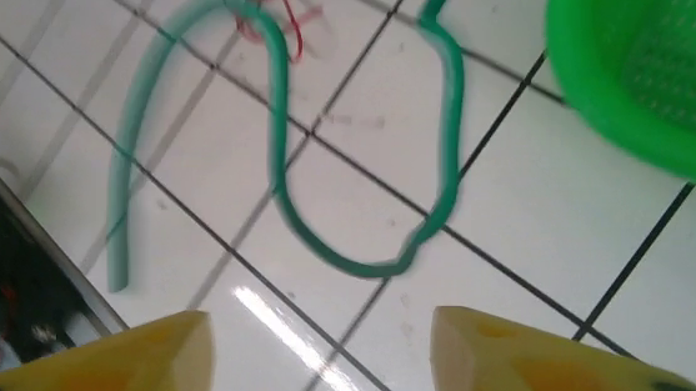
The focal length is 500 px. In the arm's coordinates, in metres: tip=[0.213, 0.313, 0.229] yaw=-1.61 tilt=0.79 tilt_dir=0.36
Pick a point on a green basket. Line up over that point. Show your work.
Green basket: at (629, 9)
Where the gripper would land: (454, 294)
Offset right in the picture ≈ 0.108 m
Offset up in the picture ≈ 0.149 m
Picture right, in the arm's axes = (cos(yaw), sin(yaw)) = (cos(-1.61), sin(-1.61)) = (-0.039, -0.999)
Picture up, in the arm's axes = (-sin(yaw), cos(yaw)) = (0.999, -0.039)
Move = offset right × picture right + offset up × picture up = 0.108 × (-0.039, -0.999) + 0.149 × (0.999, -0.039) = (0.145, -0.114) m
New position = tip + move = (0.213, 0.313) + (0.145, -0.114) = (0.358, 0.199) m
Distance to move = √(0.145² + (-0.114)²) = 0.184 m
Lined up before moving (within 0.02 m)? 0.184 ≥ 0.02, so no
